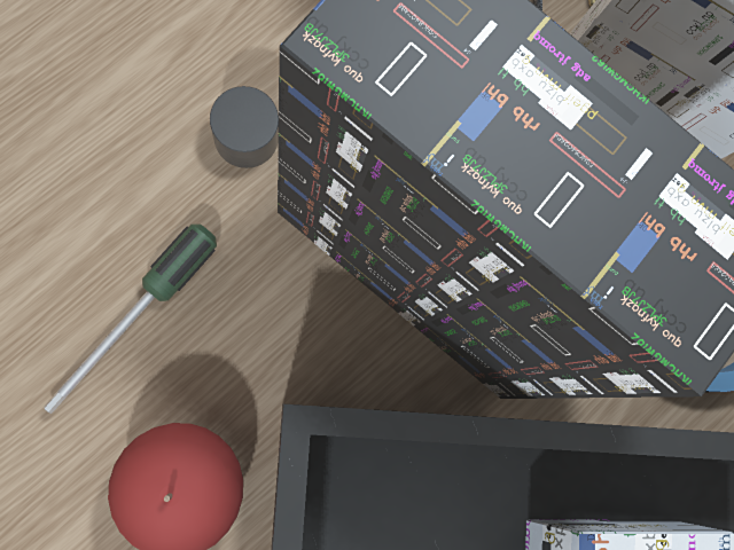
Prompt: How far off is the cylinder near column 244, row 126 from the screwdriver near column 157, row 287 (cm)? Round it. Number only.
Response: 9

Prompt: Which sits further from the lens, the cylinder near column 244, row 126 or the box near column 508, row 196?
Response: cylinder

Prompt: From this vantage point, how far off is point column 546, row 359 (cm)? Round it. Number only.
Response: 32

